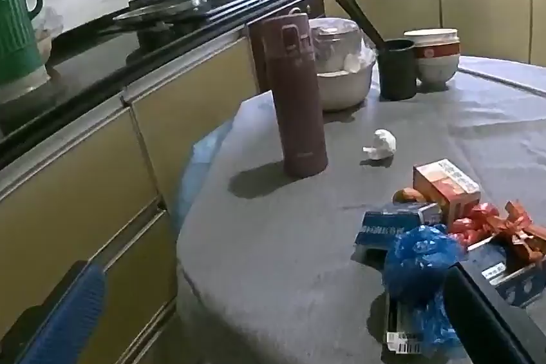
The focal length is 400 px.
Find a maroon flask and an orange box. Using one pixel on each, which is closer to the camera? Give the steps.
Maroon flask: at (293, 95), depth ≈ 50.7 cm
Orange box: at (447, 185), depth ≈ 41.2 cm
Comparison: 41.2 < 50.7
Closer to the camera: orange box
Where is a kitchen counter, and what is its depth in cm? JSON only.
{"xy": [16, 121], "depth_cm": 49.5}
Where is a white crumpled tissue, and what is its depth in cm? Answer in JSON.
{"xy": [381, 147], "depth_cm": 54.6}
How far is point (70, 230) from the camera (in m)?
0.557
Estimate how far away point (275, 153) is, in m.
0.629
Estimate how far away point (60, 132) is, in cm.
53.2
